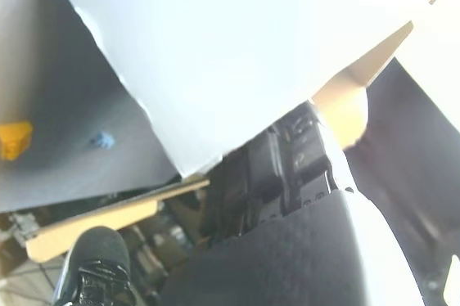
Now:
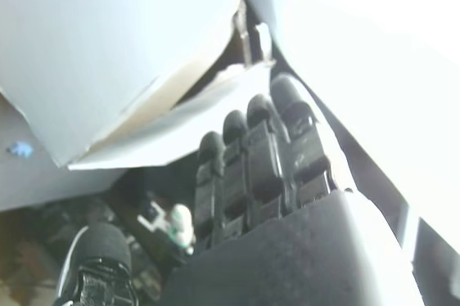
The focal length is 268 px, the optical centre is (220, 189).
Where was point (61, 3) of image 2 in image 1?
out of view
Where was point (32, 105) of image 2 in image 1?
[162, 100]
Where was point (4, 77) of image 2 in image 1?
[130, 65]
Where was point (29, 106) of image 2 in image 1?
[158, 102]
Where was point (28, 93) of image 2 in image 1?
[158, 86]
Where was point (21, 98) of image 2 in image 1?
[149, 91]
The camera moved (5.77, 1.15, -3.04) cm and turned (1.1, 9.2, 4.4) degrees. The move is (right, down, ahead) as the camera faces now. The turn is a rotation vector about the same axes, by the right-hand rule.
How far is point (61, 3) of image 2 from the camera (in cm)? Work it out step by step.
Same point in image 1: out of view, so can't triangulate
Estimated depth ≈ 14.8 cm
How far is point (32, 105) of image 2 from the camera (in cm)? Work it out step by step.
Same point in image 1: (162, 100)
Lens distortion: small
Corrected for the turn = (162, 100) rotated by (-1.1, -9.2, -4.4) degrees = (109, 108)
Shift in x = 109 − 32 = 77 px
Pixels from centre = 109 − 220 = -111 px
Depth = (focal length × move right − pixels from centre × move ahead) ÷ shift = (268 × 5.77 − (-111) × (-3.04)) ÷ 77 = (1546.36 − 337.44) ÷ 77 = 1208.92 ÷ 77 = 15.7 cm
